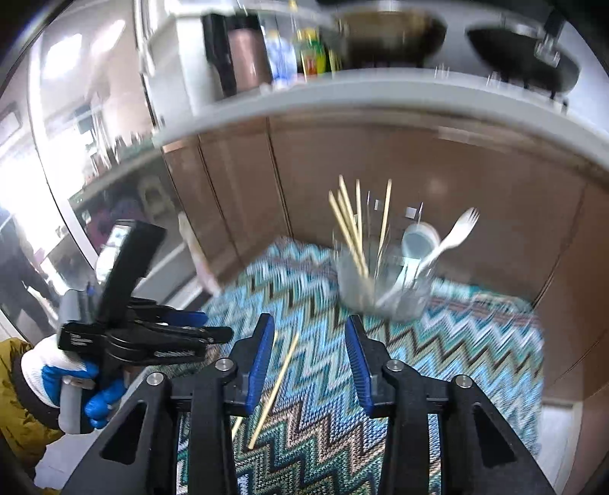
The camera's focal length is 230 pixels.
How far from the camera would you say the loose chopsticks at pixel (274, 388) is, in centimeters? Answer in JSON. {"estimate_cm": 29}
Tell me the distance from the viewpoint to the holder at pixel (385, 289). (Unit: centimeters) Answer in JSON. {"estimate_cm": 31}
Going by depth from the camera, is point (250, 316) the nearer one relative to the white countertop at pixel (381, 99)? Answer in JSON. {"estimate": false}
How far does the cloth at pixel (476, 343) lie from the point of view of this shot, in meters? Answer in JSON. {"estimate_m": 0.28}
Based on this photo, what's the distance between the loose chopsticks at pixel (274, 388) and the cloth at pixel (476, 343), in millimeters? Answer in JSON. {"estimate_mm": 311}
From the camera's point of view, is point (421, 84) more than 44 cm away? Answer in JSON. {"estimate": false}
